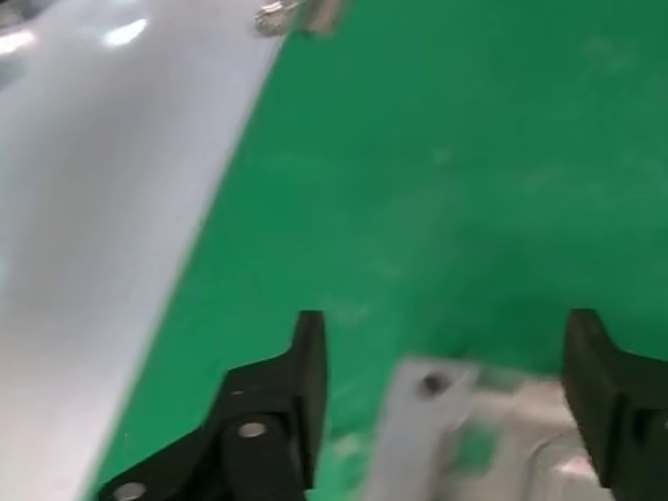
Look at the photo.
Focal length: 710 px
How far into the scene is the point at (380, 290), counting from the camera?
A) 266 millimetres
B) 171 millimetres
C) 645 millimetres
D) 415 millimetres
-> A
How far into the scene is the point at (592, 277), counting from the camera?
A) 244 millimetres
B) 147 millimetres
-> A
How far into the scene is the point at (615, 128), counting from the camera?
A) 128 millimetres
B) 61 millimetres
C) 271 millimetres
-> C
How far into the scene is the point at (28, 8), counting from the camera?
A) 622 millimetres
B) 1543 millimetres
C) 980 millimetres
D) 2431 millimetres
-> A
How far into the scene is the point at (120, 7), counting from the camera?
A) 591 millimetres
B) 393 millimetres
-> A
